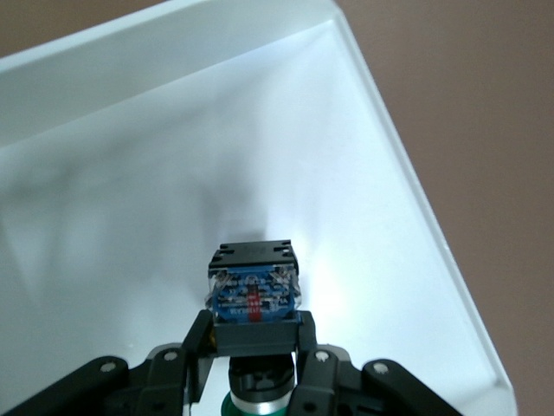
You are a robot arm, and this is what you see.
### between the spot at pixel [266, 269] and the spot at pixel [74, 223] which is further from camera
the spot at pixel [74, 223]

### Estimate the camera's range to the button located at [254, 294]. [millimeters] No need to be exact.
137 mm

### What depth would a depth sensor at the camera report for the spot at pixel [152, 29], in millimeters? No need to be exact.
199 mm

